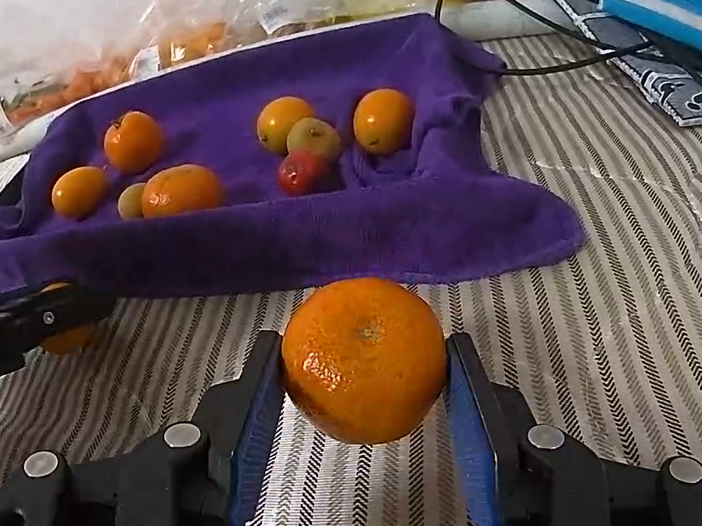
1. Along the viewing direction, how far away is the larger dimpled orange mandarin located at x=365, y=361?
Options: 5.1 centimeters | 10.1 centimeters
10.1 centimeters
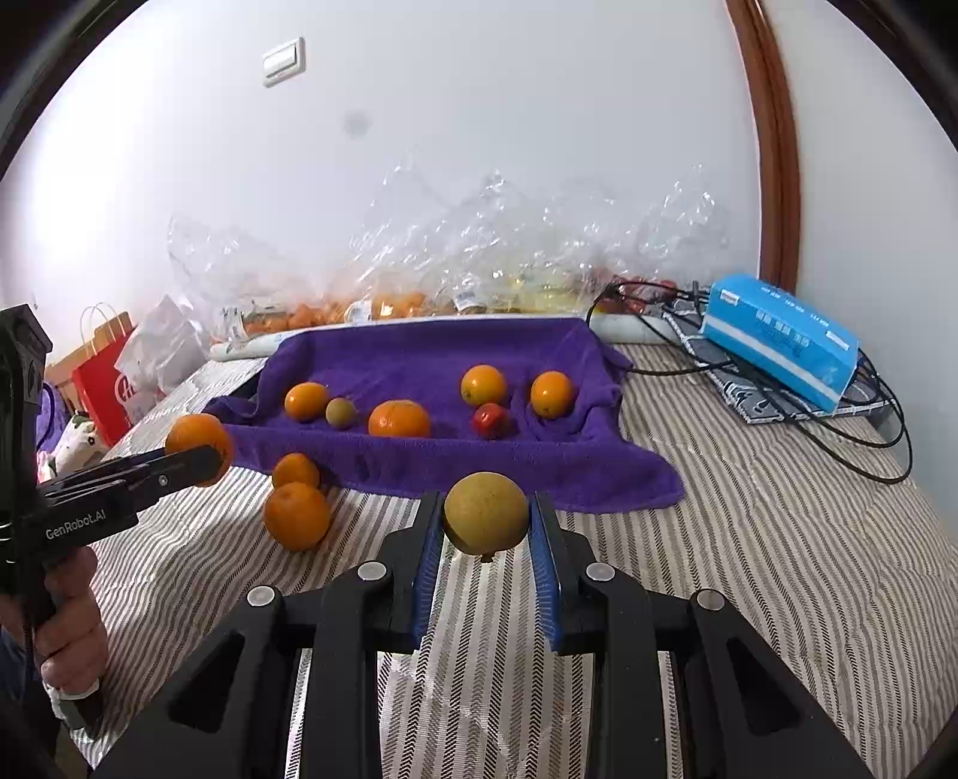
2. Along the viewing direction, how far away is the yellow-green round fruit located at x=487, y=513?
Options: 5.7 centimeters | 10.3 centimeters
10.3 centimeters
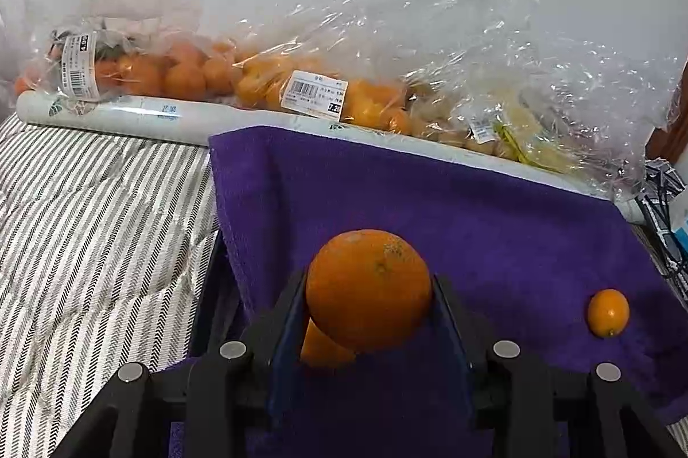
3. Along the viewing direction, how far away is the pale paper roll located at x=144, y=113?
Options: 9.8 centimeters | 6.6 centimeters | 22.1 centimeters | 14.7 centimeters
22.1 centimeters
